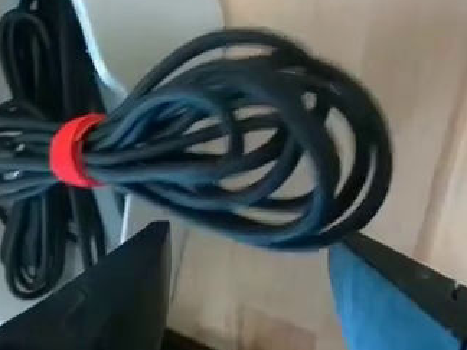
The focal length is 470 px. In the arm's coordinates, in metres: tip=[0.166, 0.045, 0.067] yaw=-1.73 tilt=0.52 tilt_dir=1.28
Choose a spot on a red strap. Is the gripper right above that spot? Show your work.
Red strap: at (67, 166)
Going straight down, the gripper lands at: (338, 165)
Error right in the image ~ -0.055 m
Error up in the image ~ 0.012 m
Image right, in the arm's axes = (cos(yaw), sin(yaw)) = (cos(-1.73), sin(-1.73)) = (-0.159, -0.987)
Image up, in the arm's axes = (-sin(yaw), cos(yaw)) = (0.987, -0.159)
Move = error right * image right + error up * image up = -0.055 * (-0.159, -0.987) + 0.012 * (0.987, -0.159) = (0.021, 0.052) m
New position = tip + move = (0.166, 0.045) + (0.021, 0.052) = (0.187, 0.097) m
Length of the move = sqrt(0.021**2 + 0.052**2) = 0.056 m
Lined up (within 0.02 m)? 0.056 >= 0.02, so no
